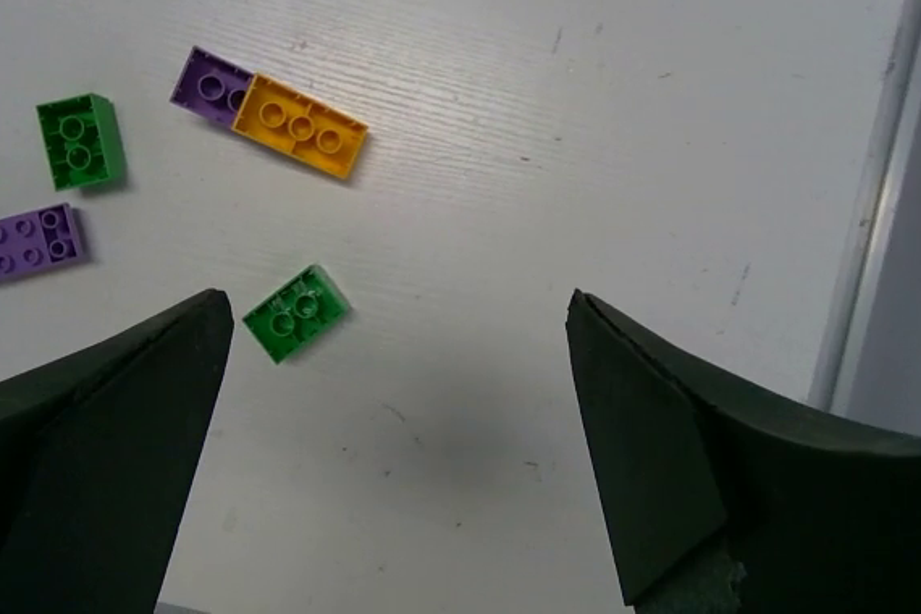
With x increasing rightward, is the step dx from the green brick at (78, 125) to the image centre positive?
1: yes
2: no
1

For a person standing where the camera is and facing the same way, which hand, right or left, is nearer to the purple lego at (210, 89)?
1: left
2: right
1

